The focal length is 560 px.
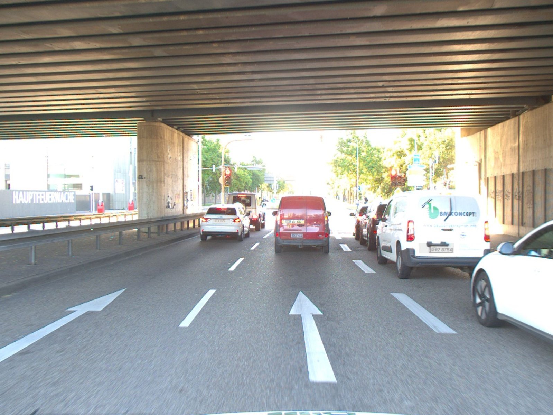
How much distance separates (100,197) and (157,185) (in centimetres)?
3745

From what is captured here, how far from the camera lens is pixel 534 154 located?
2054 centimetres

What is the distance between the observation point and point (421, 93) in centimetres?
1965

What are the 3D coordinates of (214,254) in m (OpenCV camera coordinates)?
(-1.89, 1.37, 17.07)

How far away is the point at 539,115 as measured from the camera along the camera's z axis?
20010mm

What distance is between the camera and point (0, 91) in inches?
736

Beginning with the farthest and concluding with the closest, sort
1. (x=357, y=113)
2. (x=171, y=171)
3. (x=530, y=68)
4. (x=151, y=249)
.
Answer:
(x=171, y=171) → (x=357, y=113) → (x=151, y=249) → (x=530, y=68)

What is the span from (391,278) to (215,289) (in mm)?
4104

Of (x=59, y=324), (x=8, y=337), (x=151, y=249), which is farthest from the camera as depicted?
(x=151, y=249)

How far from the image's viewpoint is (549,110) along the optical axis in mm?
19198

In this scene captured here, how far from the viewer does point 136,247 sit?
17.3 metres

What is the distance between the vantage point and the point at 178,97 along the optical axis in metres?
20.3

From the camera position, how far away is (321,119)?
88.5 feet

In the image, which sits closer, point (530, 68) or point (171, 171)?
point (530, 68)

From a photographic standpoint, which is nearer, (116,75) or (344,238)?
(116,75)

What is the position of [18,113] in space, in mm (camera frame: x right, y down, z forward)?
(-10992, -3824, 23837)

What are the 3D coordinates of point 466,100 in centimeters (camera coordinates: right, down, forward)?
(783, -422, 2295)

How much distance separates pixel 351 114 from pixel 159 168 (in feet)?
29.3

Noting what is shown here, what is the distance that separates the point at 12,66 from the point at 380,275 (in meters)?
11.2

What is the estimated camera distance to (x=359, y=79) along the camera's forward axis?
56.7 ft

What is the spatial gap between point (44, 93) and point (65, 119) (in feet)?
25.2

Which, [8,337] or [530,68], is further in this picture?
[530,68]

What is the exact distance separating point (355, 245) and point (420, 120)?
8870 millimetres
